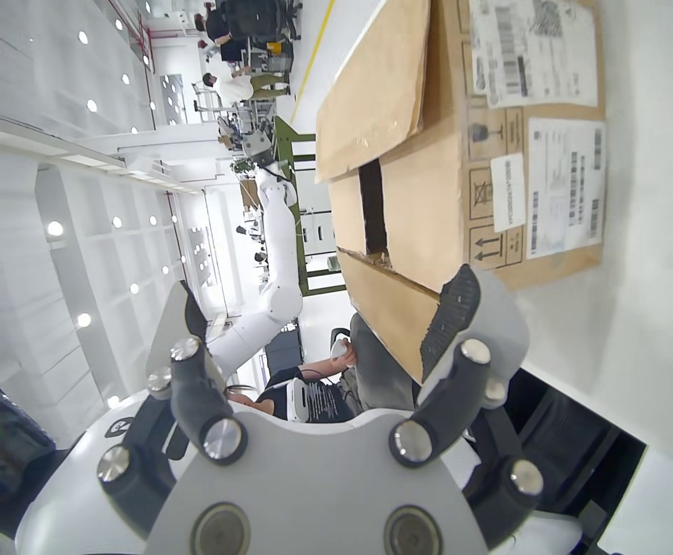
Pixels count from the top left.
Can you tell me which is farther away, pixel <128, 282> or pixel <395, 17>? Answer: pixel <128, 282>
Can you tell me which is farther away, pixel <349, 405> or pixel <186, 247>? Answer: pixel <186, 247>
Can you tell me which is farther away, pixel <456, 252> or pixel <233, 123>? Answer: pixel <233, 123>
